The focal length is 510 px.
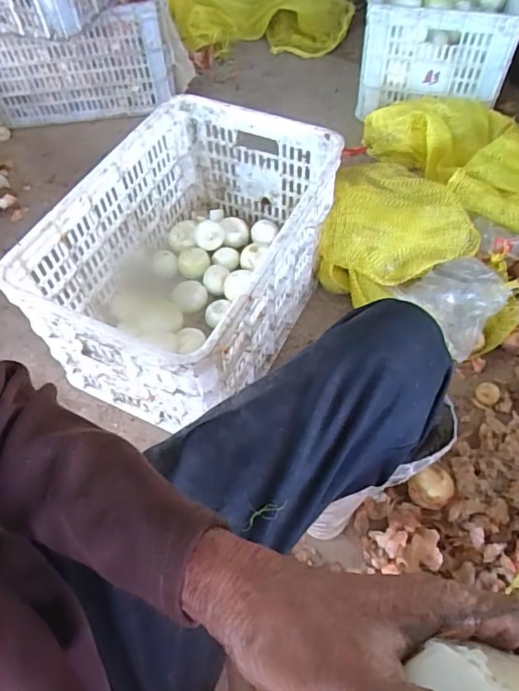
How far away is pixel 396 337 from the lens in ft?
1.243

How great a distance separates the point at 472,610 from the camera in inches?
7.71

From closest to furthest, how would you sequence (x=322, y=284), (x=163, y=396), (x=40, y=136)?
(x=163, y=396), (x=322, y=284), (x=40, y=136)

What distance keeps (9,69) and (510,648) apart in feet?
5.150

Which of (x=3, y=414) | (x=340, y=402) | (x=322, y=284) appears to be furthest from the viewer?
(x=322, y=284)

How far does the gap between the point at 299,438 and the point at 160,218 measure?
0.801 m

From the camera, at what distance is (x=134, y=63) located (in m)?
1.300

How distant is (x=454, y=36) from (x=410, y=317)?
0.954 m

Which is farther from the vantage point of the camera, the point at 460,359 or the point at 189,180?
the point at 189,180

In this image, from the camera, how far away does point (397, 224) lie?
904mm

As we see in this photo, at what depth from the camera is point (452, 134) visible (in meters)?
1.069

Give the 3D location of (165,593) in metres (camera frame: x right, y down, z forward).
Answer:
(-0.042, 0.112, 0.229)

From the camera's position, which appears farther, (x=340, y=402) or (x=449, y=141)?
(x=449, y=141)

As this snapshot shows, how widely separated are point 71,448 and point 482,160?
1006 mm

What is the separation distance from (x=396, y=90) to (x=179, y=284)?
69.9cm

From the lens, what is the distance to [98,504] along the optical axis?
0.828 feet

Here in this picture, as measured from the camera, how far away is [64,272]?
2.822 ft

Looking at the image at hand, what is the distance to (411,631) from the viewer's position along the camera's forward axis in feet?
0.613

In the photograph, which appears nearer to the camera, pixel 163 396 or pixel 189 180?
pixel 163 396

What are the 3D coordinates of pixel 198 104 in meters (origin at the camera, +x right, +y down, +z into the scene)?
(-0.114, -0.447, 0.946)

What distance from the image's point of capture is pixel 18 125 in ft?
4.577

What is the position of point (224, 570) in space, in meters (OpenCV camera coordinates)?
(-0.014, 0.093, 0.210)

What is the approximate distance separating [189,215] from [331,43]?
28.68 inches
